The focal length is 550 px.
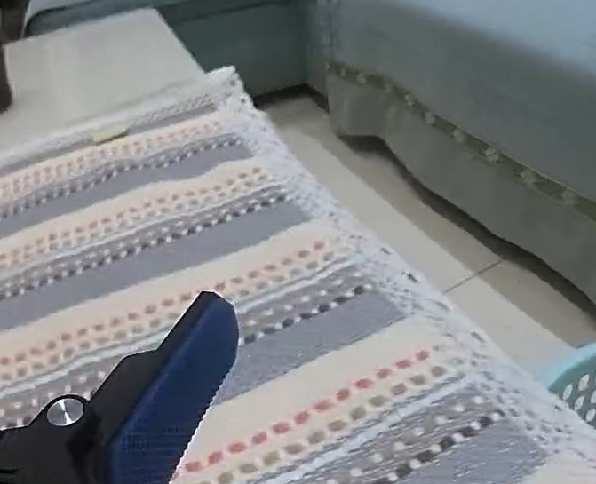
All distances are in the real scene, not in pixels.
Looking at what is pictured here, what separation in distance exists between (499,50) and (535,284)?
15.87 inches

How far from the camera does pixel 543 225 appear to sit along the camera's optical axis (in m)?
0.80

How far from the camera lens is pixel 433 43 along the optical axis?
2.907 feet

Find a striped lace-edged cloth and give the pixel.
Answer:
[95, 267]

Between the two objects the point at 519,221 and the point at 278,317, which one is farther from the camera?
the point at 519,221

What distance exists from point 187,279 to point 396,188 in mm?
838

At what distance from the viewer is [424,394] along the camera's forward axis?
0.28 m

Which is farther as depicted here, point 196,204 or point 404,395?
point 196,204

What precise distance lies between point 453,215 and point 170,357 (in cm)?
101.5

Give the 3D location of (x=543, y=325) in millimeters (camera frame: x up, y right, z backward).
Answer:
(-143, 379, -802)

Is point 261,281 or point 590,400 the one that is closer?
point 261,281

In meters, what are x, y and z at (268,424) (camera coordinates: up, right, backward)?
(-0.096, -0.020, -0.281)

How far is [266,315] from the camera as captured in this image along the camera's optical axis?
13.73 inches

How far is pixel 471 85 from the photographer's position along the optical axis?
83.7 centimetres

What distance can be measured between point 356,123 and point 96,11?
68.8 centimetres

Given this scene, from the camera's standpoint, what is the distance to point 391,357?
30.3 cm

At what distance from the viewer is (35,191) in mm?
503

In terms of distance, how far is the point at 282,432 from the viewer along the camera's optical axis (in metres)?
0.28
